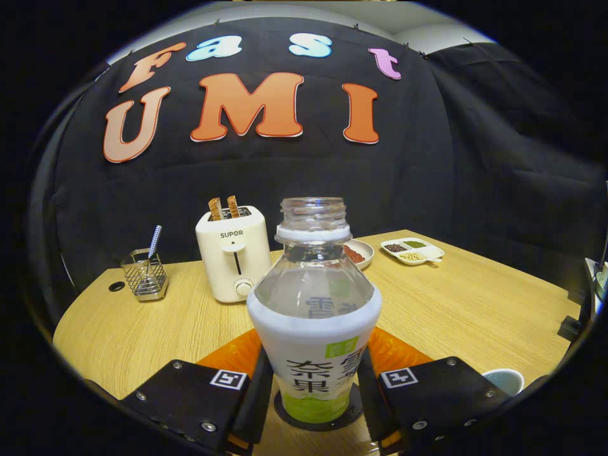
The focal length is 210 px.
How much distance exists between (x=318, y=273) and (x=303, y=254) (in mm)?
11

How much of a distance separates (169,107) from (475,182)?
52.34 inches

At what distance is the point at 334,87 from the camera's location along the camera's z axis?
0.584 m

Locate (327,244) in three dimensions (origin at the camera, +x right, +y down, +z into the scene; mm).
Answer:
(10, 8, 84)

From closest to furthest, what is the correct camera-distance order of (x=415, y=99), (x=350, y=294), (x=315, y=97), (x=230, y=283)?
(x=350, y=294), (x=230, y=283), (x=315, y=97), (x=415, y=99)

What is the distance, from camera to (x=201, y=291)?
33.9 centimetres

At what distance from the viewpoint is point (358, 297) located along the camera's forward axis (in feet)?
0.267

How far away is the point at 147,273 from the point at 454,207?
128.2 cm

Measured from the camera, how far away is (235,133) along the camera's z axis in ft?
1.733

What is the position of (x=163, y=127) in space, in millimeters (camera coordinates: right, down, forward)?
(-434, -356, 452)

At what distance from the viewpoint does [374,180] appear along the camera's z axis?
718 millimetres

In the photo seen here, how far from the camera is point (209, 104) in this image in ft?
1.561

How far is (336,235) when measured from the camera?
0.084 meters

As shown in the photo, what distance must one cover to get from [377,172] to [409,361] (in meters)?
0.747

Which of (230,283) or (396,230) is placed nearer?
(230,283)

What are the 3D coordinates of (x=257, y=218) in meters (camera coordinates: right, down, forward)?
(-0.070, -0.017, 0.309)

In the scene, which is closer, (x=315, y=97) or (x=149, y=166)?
(x=149, y=166)

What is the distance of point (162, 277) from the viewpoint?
340 mm

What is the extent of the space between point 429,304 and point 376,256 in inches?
9.14

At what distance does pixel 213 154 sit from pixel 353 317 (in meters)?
0.603

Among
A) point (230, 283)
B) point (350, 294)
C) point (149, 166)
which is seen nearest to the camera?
point (350, 294)

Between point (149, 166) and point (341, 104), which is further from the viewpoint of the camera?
point (341, 104)

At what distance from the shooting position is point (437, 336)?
0.207m
